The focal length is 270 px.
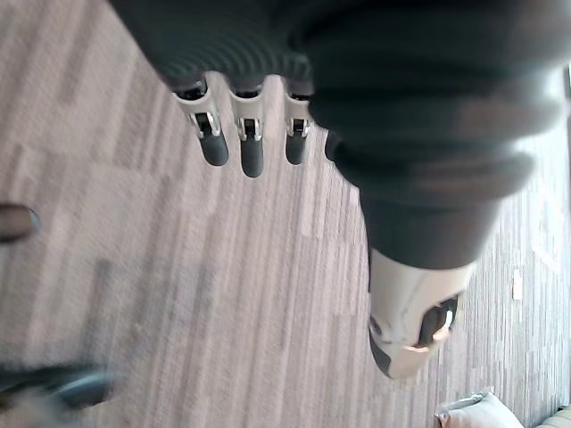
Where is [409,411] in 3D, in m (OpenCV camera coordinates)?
(0.435, 0.708, 1.020)

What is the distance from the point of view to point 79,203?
49.2cm

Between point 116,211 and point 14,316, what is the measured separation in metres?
0.224

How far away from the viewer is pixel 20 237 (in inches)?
17.55

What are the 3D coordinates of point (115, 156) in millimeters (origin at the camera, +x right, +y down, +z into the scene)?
(-339, -125, 523)

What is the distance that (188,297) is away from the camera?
59.2 cm

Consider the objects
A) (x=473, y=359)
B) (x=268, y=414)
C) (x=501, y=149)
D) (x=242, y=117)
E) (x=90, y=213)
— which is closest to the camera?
(x=501, y=149)

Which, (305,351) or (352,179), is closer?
(352,179)

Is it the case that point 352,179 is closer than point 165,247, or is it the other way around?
point 352,179

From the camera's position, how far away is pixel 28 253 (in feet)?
1.481

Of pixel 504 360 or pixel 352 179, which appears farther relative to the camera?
pixel 504 360

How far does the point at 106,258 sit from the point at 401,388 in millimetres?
1046

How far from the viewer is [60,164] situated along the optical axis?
0.478 metres

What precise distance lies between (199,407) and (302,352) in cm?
28.7

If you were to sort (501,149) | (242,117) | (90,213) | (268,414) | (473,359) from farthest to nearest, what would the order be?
(473,359), (268,414), (90,213), (242,117), (501,149)

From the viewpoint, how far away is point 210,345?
0.614 m

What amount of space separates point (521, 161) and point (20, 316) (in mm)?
647

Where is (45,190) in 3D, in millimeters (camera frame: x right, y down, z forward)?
(-423, -54, 466)

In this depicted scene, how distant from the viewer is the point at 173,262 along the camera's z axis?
0.577 meters

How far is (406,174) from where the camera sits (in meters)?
0.064

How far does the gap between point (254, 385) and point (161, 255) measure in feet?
1.300

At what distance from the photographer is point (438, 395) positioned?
1.135 meters

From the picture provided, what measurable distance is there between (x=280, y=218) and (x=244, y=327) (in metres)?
0.286
